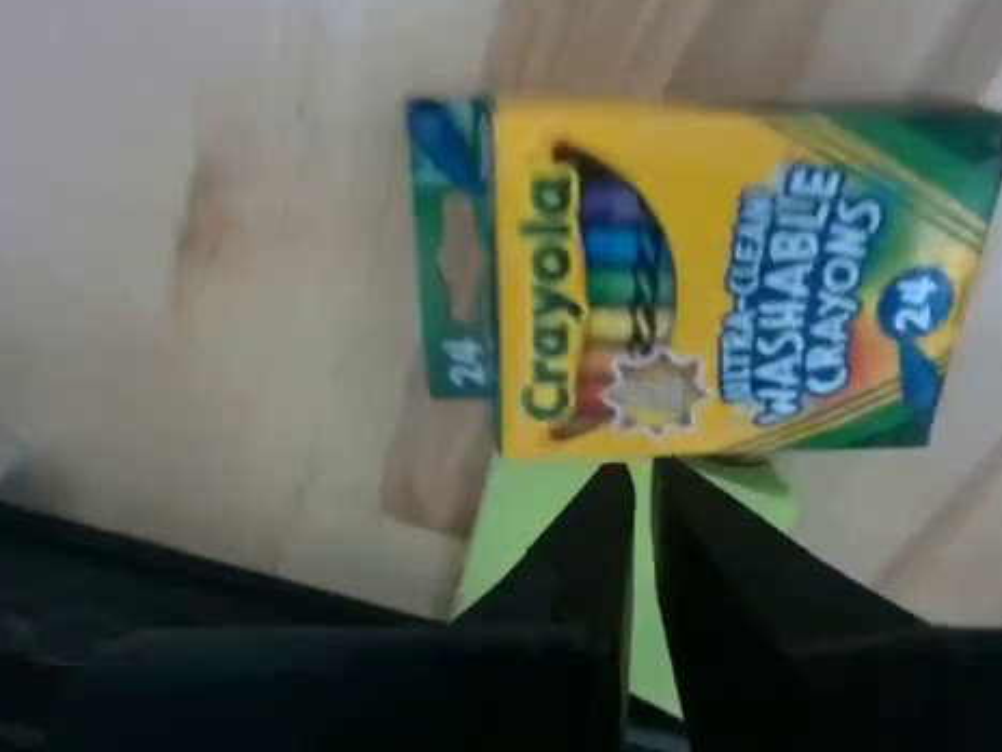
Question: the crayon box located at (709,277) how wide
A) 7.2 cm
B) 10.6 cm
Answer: A) 7.2 cm

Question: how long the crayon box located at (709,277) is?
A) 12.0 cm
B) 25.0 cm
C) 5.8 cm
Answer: A) 12.0 cm

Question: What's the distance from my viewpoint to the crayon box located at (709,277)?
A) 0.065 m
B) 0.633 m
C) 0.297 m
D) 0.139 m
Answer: D) 0.139 m

